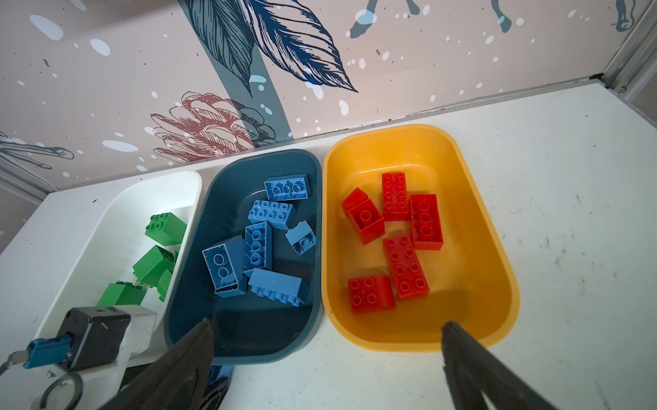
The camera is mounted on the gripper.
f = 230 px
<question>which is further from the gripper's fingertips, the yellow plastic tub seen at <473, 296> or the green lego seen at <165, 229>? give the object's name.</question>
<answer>The green lego.</answer>
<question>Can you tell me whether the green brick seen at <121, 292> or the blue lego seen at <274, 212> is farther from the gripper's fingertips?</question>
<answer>The green brick.</answer>
